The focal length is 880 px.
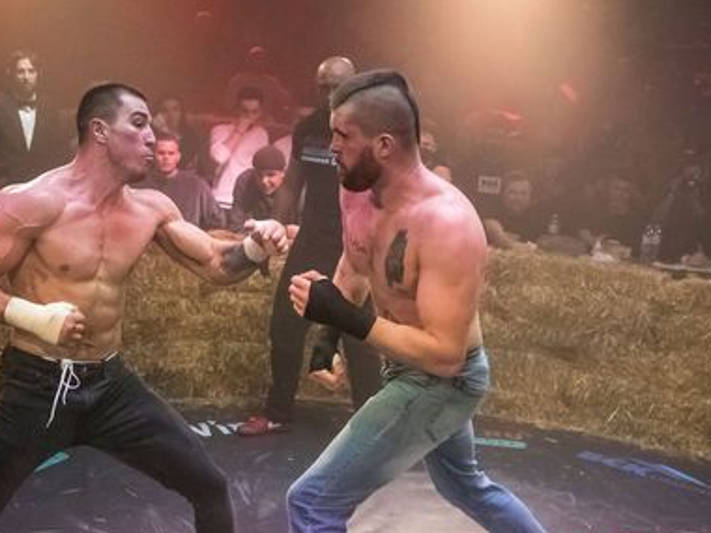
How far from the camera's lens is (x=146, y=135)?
9.59 ft

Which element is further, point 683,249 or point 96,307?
point 683,249

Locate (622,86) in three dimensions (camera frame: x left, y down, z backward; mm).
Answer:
(-3499, -2347, -12247)

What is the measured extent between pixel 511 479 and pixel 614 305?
5.50 ft

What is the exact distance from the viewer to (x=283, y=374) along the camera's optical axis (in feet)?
17.2

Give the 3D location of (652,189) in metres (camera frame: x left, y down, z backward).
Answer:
(-2.73, -0.69, -8.51)

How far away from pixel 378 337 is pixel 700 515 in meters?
2.80

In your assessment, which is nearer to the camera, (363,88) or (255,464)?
(363,88)

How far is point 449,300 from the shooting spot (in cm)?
248

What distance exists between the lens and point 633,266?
6.25m

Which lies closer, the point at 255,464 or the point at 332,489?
the point at 332,489

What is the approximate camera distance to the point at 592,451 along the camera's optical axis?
17.7ft

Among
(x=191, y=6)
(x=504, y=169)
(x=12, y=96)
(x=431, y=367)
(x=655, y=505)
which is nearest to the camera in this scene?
(x=431, y=367)

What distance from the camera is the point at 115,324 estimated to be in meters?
2.91

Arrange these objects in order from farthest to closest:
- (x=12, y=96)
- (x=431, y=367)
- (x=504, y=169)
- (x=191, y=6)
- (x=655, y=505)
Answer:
1. (x=191, y=6)
2. (x=504, y=169)
3. (x=12, y=96)
4. (x=655, y=505)
5. (x=431, y=367)

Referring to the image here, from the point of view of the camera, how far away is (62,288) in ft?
9.13

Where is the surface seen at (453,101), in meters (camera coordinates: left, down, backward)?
(-1.27, -2.14, -11.93)

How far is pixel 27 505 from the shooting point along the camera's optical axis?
391 centimetres

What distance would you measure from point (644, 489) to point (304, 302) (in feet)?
10.1

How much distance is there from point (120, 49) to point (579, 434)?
26.4 ft

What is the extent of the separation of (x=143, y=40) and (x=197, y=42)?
0.73 metres

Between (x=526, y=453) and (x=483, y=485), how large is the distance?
240 cm

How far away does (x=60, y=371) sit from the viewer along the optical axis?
274 cm
